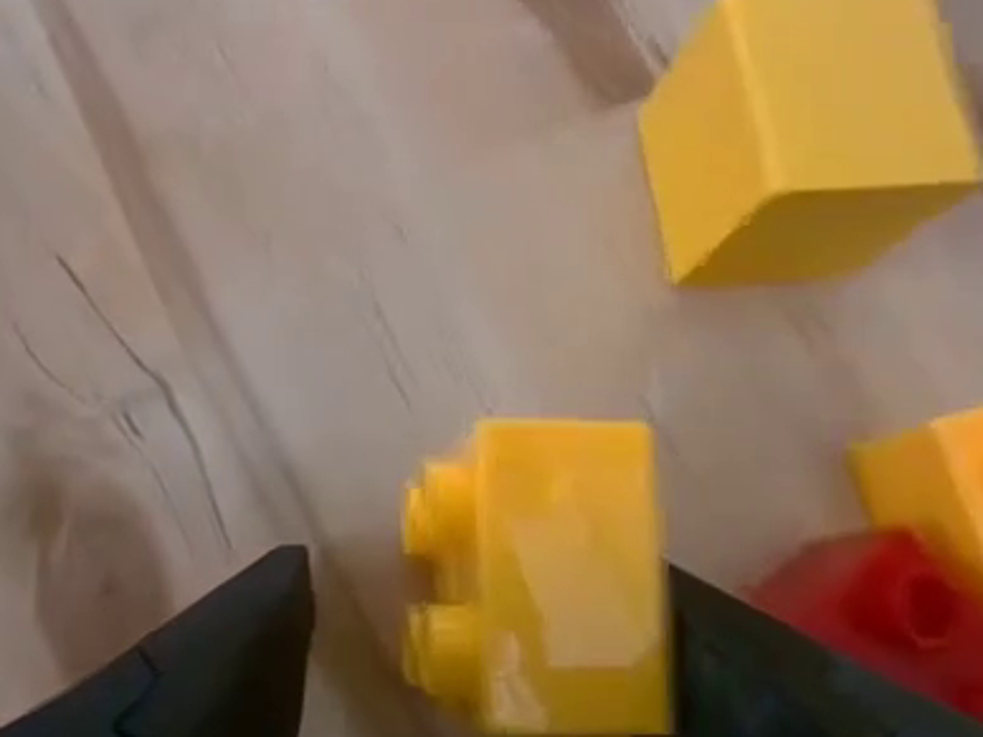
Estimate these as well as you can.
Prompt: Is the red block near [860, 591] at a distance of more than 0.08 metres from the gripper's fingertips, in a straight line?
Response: No.

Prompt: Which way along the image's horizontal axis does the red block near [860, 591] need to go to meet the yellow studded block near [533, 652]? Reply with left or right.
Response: left

